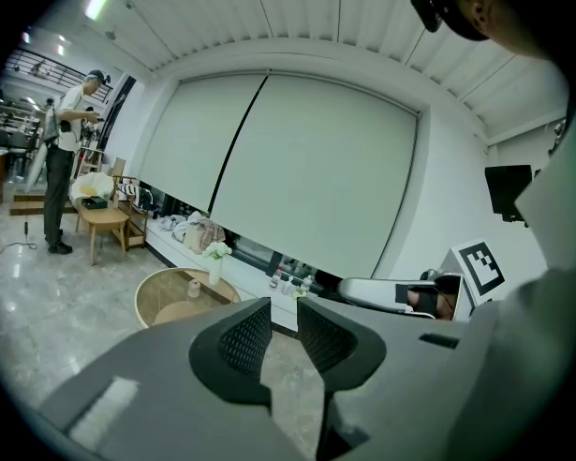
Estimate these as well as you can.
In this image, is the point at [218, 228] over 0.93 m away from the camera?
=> yes
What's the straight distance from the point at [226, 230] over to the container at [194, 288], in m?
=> 1.054 m
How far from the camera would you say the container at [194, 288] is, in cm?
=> 67.9 cm
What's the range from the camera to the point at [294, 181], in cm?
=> 126.0 cm
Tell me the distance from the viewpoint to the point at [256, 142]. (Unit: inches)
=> 50.6 in
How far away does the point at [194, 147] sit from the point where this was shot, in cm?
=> 139.9 cm
